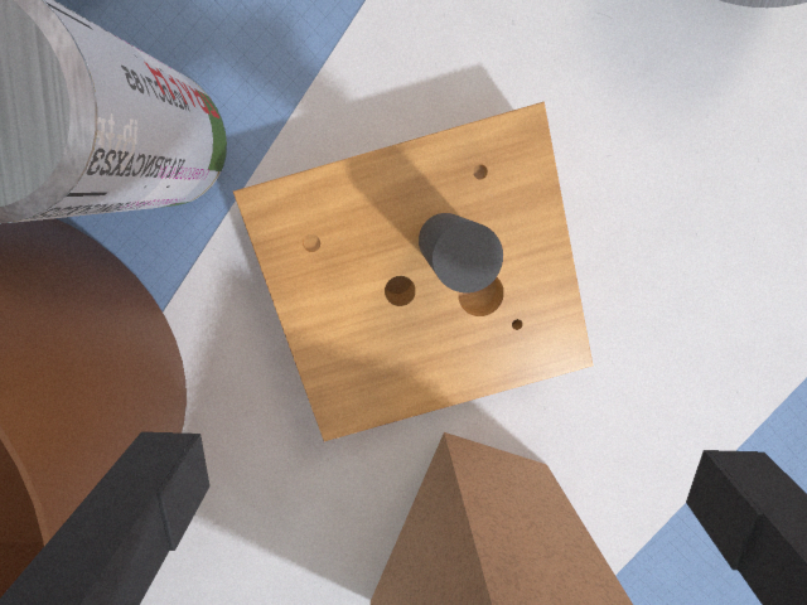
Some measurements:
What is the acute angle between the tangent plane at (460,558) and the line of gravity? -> Around 0 deg
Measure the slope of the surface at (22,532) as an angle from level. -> Around 0 deg
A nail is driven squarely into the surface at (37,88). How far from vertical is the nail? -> Around 0 deg
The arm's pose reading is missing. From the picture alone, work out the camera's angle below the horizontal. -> Around 75 deg
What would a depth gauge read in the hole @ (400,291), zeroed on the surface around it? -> Around 0.03m
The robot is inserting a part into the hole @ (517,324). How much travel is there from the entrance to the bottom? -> Around 0.01m
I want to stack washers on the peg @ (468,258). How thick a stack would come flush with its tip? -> Around 0.06m
